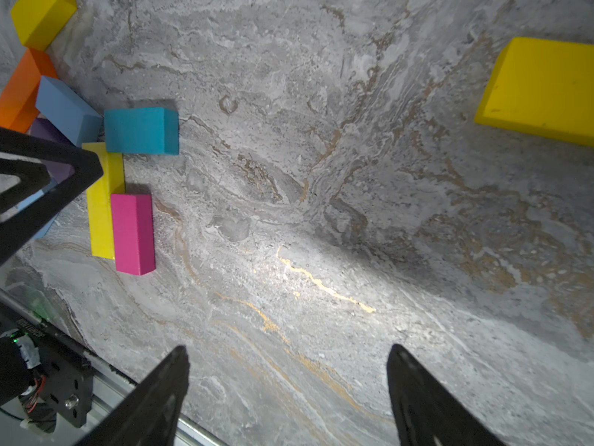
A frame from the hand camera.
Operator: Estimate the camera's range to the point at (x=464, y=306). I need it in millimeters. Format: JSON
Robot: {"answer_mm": 139}
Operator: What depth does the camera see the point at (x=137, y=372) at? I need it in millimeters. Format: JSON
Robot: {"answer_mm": 234}
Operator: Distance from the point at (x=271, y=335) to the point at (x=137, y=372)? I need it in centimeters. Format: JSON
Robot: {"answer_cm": 15}
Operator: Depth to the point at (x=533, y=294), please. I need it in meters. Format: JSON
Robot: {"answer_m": 0.13}
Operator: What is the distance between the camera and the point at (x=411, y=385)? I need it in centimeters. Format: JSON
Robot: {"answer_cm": 8}
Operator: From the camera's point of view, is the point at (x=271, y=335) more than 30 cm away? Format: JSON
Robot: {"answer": false}
